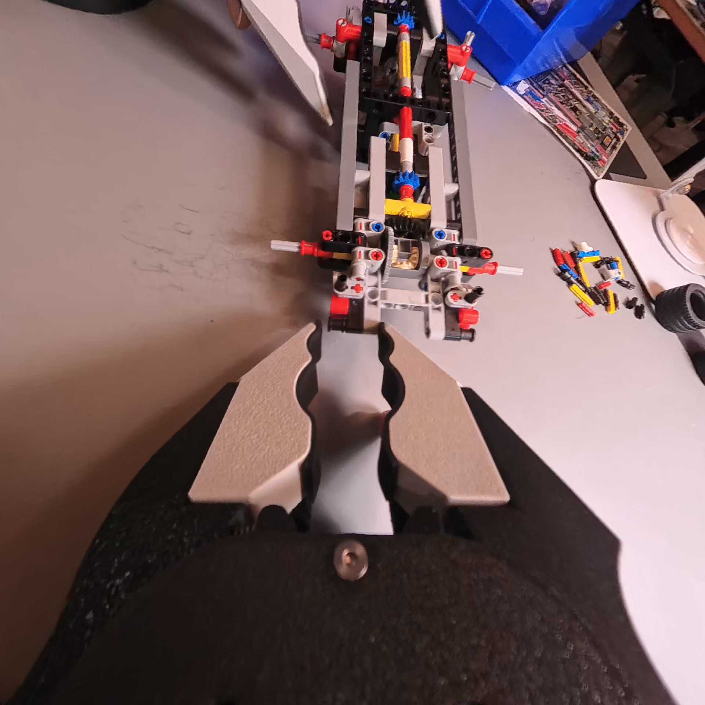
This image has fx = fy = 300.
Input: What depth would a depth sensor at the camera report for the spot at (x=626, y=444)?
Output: 21.2cm
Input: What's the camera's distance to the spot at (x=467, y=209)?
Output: 15.6cm
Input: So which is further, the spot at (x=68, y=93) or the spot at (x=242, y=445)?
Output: the spot at (x=68, y=93)
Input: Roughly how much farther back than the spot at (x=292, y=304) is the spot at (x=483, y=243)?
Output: 7.0cm
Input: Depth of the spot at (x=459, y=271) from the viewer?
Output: 14.3cm
